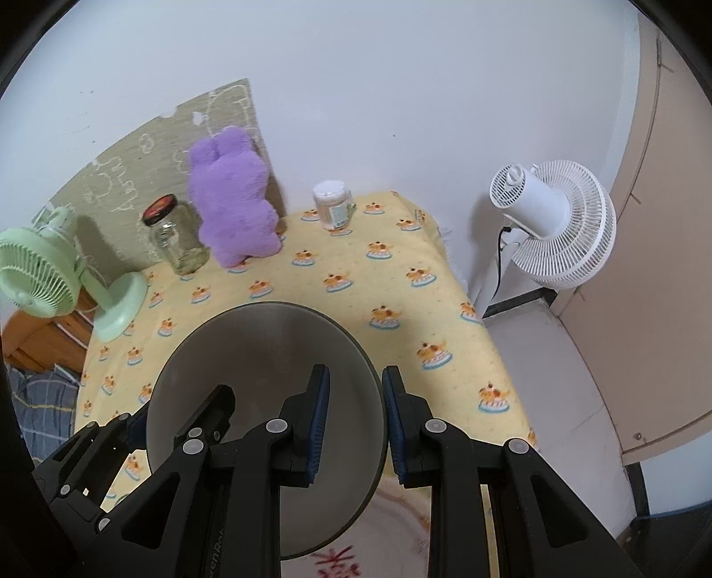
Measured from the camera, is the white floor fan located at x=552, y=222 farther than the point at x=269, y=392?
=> yes
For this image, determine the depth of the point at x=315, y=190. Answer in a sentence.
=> It's roughly 408mm from the lens.
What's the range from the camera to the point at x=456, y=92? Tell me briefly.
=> About 370mm.
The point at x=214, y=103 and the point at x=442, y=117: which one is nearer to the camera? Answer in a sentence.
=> It looks like the point at x=214, y=103 is nearer.
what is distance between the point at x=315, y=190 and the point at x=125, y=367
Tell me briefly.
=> About 439mm.
